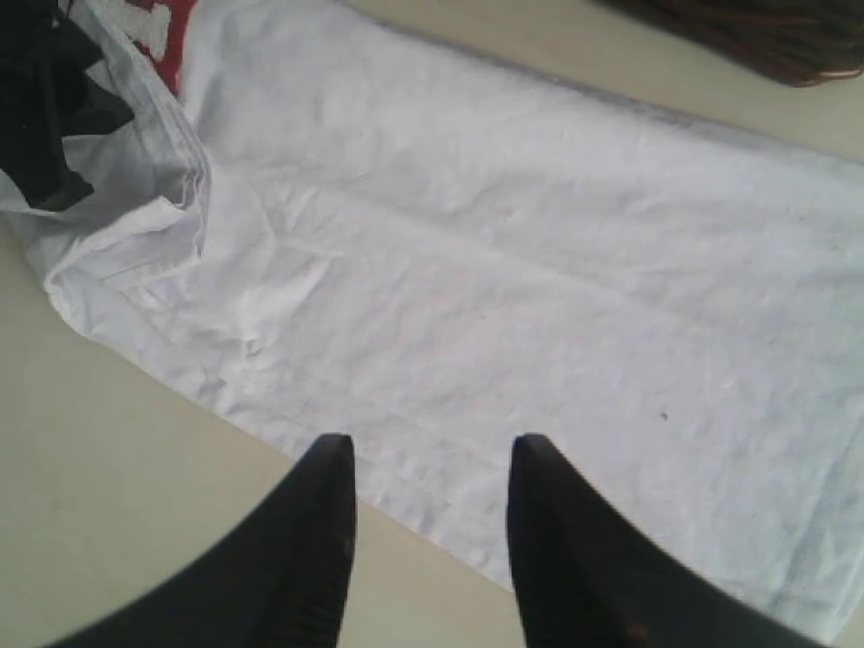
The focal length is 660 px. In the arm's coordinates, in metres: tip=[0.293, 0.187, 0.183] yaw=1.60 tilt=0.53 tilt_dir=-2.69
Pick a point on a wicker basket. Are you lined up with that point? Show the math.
Wicker basket: at (802, 43)
Going straight down, the gripper lands at: (524, 418)
Offset right in the picture ~ 0.124 m
Offset up in the picture ~ 0.172 m
Picture right, in the arm's axes = (cos(yaw), sin(yaw)) = (cos(1.60), sin(1.60)) = (-0.029, 1.000)
Picture up, in the arm's axes = (-sin(yaw), cos(yaw)) = (-1.000, -0.029)
Move = offset right * picture right + offset up * picture up = 0.124 * (-0.029, 1.000) + 0.172 * (-1.000, -0.029) = (-0.176, 0.119) m
New position = tip + move = (0.293, 0.187) + (-0.176, 0.119) = (0.117, 0.306) m
Distance to move = sqrt((-0.176)**2 + 0.119**2) = 0.212 m
Lined up (within 0.02 m)? 0.212 >= 0.02, so no
